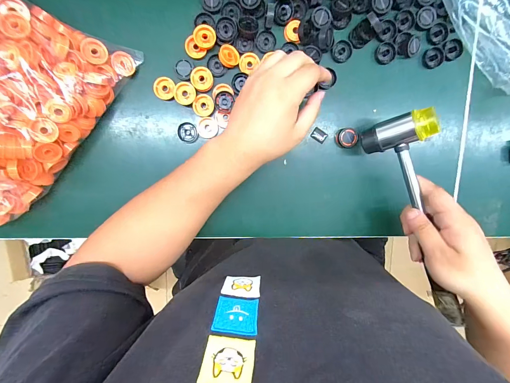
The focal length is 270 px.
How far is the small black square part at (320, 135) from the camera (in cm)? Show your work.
Opposite edges: (312, 130), (325, 139)
True size ≈ 2.2 cm
Size in the image = √((325 - 312)² + (139 - 130)²) = 16 px
Distance from the camera = focal length × true size / size in the image = 270 × 2.2 / 16 = 37.1 cm
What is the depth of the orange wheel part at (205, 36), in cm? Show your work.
Opposite edges: (204, 24), (204, 49)
True size ≈ 3.0 cm
Size in the image = 49 - 24 = 25 px
Distance from the camera = focal length × true size / size in the image = 270 × 3.0 / 25 = 32.4 cm
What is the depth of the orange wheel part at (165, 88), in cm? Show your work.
Opposite edges: (164, 76), (164, 100)
True size ≈ 2.9 cm
Size in the image = 100 - 76 = 24 px
Distance from the camera = focal length × true size / size in the image = 270 × 2.9 / 24 = 32.6 cm
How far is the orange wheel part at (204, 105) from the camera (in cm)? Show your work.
Opposite edges: (202, 93), (202, 117)
True size ≈ 2.9 cm
Size in the image = 117 - 93 = 24 px
Distance from the camera = focal length × true size / size in the image = 270 × 2.9 / 24 = 32.6 cm
